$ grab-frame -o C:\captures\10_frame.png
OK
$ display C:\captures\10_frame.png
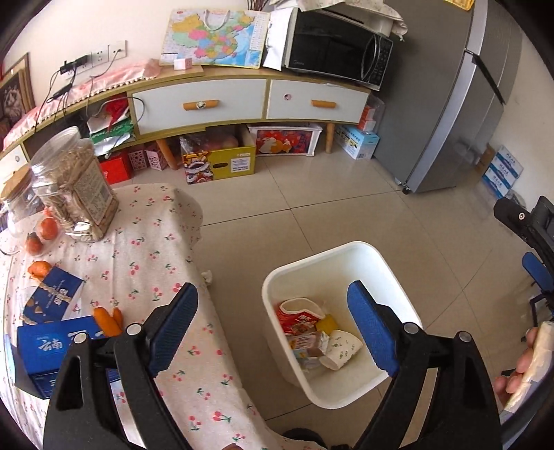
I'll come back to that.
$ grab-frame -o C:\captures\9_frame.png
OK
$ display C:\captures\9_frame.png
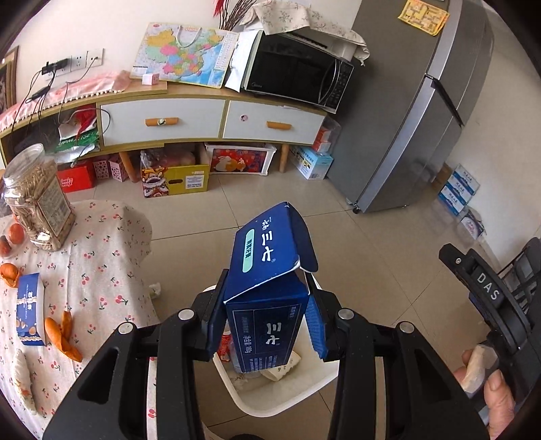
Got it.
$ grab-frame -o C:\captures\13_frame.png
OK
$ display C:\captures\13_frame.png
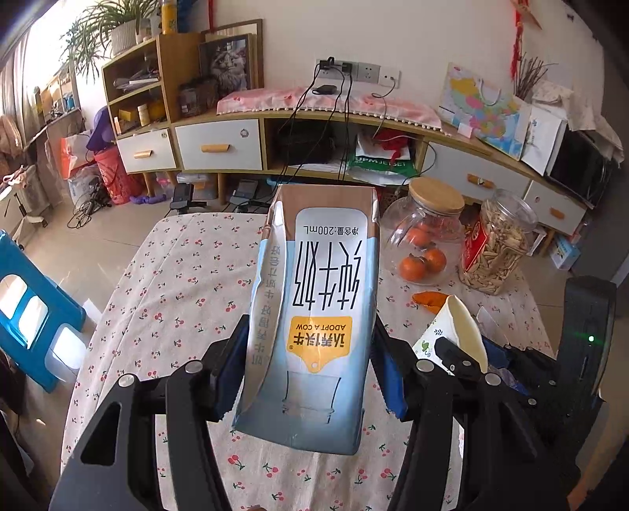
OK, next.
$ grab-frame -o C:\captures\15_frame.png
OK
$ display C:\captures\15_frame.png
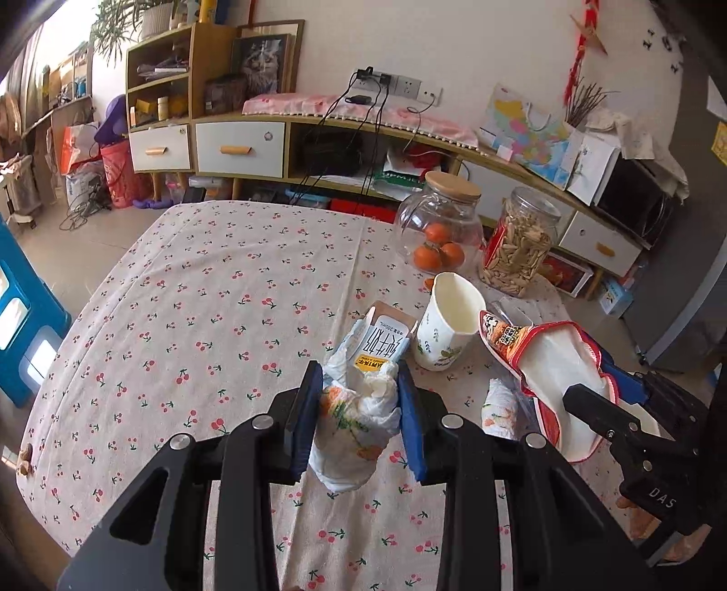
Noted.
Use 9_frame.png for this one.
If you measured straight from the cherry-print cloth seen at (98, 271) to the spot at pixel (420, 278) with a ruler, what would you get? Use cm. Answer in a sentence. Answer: Measured point to point, the cherry-print cloth seen at (98, 271) and the spot at pixel (420, 278) are 123.5 centimeters apart.
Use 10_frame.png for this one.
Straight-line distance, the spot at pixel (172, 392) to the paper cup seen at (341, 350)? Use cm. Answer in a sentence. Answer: The direct distance between the spot at pixel (172, 392) and the paper cup seen at (341, 350) works out to 36.6 centimeters.
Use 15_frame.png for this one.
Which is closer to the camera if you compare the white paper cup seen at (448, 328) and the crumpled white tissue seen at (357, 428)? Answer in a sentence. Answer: When the white paper cup seen at (448, 328) and the crumpled white tissue seen at (357, 428) are compared by distance to the camera, the closer is the crumpled white tissue.
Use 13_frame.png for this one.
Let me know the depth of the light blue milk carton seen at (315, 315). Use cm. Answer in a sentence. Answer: From the lens, the light blue milk carton seen at (315, 315) is about 9.5 centimeters away.
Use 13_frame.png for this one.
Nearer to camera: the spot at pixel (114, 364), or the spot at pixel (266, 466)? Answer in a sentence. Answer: In the depth comparison of the spot at pixel (114, 364) and the spot at pixel (266, 466), the closer one is the spot at pixel (266, 466).
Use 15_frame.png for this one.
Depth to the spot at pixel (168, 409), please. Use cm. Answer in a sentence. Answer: The distance between the lens and the spot at pixel (168, 409) is 20.0 centimeters.
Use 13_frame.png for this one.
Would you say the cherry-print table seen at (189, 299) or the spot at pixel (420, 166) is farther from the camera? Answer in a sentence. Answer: From the camera's viewpoint, the farther of the cherry-print table seen at (189, 299) and the spot at pixel (420, 166) is the spot at pixel (420, 166).
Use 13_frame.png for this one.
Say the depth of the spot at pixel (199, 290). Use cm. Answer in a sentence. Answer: Along the camera's viewing axis, the spot at pixel (199, 290) is 32.0 centimeters out.
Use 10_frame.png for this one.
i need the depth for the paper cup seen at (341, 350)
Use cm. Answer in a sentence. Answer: The depth at the paper cup seen at (341, 350) is 39.6 centimeters.
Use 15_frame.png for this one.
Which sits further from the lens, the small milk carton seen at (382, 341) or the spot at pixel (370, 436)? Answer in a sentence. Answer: Depth comparison of the spot at pixel (370, 436) and the small milk carton seen at (382, 341): the farther is the small milk carton seen at (382, 341).
